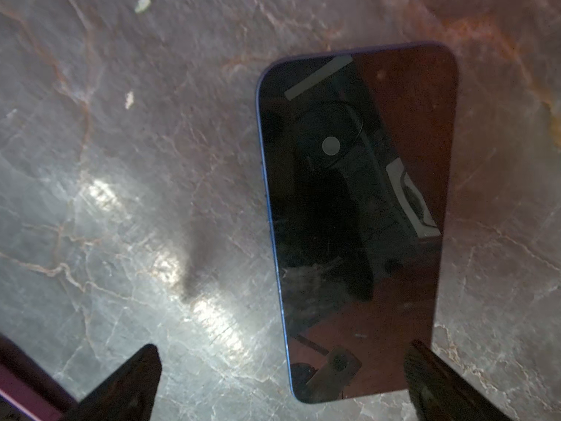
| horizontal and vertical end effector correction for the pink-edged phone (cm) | left: 11.8, then down: 3.5 |
